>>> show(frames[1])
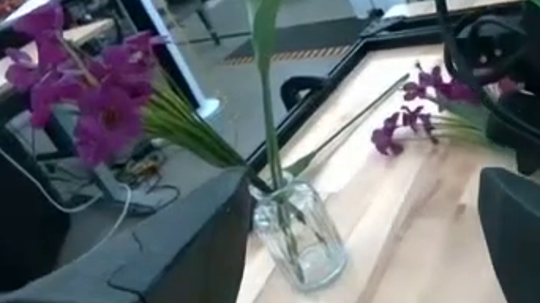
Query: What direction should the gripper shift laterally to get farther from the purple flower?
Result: Right
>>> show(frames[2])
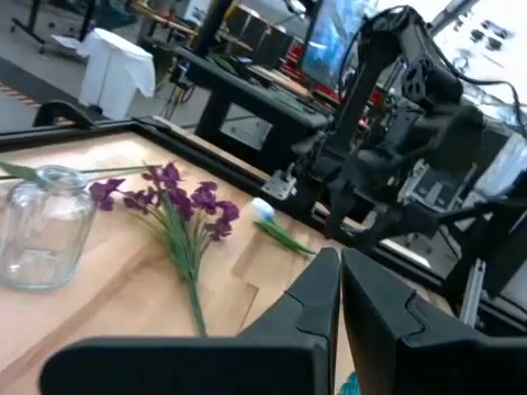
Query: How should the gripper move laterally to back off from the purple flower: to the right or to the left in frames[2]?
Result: Right
